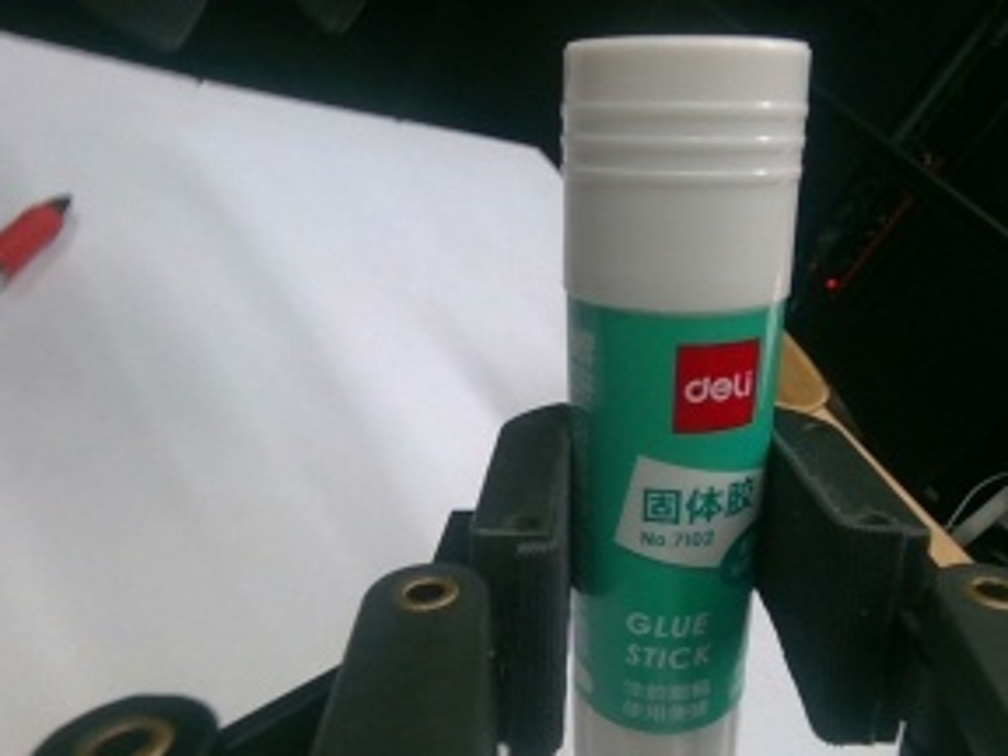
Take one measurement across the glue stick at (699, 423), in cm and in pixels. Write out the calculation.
True size ≈ 2.2 cm
Edge pixels: (575, 423), (768, 423)
Size in the image = 768 - 575 = 193 px
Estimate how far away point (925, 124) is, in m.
1.861
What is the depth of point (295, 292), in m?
0.318
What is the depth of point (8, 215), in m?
0.268
